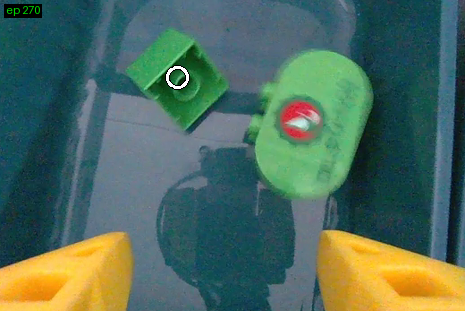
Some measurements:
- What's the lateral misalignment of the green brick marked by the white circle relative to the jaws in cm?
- 2.0 centimeters left
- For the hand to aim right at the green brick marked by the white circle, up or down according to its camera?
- up
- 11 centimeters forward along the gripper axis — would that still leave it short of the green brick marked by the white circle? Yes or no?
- no
